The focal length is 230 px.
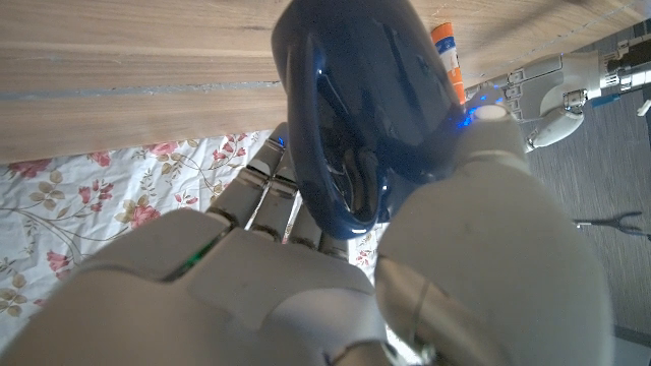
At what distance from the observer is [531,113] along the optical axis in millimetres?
384

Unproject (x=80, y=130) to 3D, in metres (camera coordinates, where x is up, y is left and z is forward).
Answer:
(0.085, 0.379, 0.347)

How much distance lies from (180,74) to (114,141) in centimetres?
26.9

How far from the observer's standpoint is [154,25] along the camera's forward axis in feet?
0.648

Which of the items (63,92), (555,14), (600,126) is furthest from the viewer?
(600,126)

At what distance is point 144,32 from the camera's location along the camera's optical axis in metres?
0.202

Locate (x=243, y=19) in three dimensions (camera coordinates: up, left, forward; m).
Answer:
(0.151, 0.081, 0.216)

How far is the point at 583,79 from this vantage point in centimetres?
33.3

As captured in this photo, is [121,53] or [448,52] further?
[448,52]

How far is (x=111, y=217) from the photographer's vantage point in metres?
0.465

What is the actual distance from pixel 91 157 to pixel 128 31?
1.316ft

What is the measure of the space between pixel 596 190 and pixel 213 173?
2134mm

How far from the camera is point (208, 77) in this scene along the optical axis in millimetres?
295

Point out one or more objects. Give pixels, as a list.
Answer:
- mug (358, 113)
- glue stick (447, 53)

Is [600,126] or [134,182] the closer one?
[134,182]

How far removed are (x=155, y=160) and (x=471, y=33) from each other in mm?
647

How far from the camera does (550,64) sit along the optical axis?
1.146ft

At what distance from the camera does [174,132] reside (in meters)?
0.456
